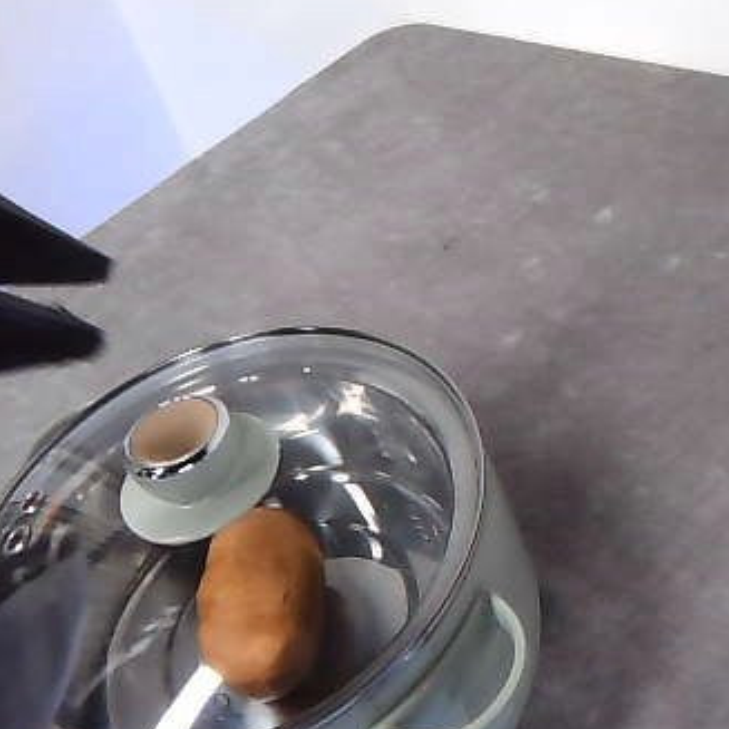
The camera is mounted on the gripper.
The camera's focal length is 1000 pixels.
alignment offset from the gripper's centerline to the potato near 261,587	73 millimetres to the left, 186 millimetres down
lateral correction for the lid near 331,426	left
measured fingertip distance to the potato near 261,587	337 millimetres
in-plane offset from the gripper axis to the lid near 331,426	49 millimetres to the left, 150 millimetres down
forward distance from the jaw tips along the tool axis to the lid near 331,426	363 millimetres
